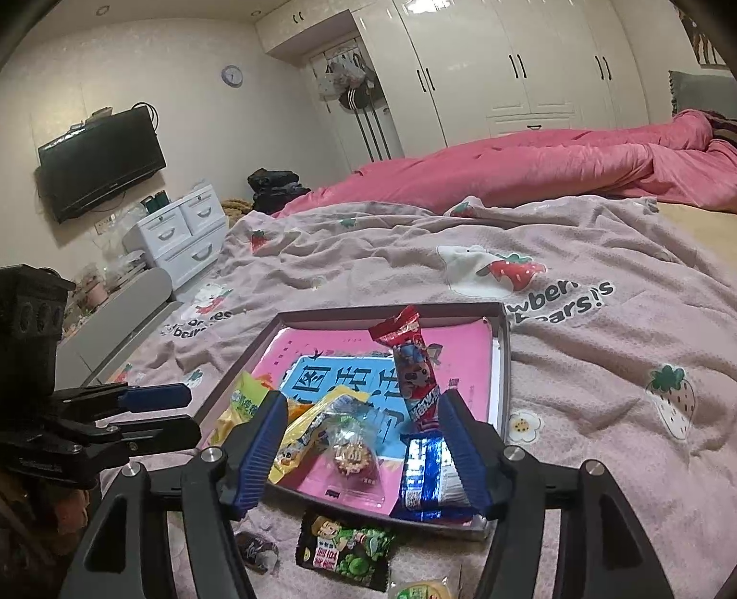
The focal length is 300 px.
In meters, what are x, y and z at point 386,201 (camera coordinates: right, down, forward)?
(0.044, -0.233, 0.675)

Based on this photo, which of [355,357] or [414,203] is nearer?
[355,357]

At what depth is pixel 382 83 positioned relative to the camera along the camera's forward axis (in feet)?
6.84

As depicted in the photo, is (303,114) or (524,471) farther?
(303,114)

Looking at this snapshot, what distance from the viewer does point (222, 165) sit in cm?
186.7

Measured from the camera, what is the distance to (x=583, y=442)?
0.16 m

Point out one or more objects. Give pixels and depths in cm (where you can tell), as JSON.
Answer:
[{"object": "blue pack", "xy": [429, 478], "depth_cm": 16.2}, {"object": "round snack", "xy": [419, 595]}]

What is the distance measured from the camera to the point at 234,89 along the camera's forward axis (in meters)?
1.87

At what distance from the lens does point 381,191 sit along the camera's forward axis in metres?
0.71

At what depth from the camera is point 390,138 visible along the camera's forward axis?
293.0 centimetres

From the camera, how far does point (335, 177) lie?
3248mm

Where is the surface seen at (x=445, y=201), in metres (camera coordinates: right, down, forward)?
(0.173, -0.224, 0.630)

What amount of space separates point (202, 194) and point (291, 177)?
90.9 centimetres

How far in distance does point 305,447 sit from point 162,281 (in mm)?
1341

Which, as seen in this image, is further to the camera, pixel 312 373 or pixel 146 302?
pixel 146 302

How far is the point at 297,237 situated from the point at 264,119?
231.3cm

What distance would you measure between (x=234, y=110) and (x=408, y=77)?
1.48 m

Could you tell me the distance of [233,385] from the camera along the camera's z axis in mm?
324
